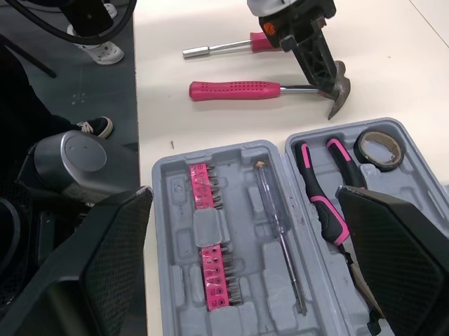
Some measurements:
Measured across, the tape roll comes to 0.04 m.
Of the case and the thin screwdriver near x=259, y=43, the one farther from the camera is the thin screwdriver.
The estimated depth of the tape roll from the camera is 0.27 m.
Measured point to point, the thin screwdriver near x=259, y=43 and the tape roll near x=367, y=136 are 0.18 m apart.
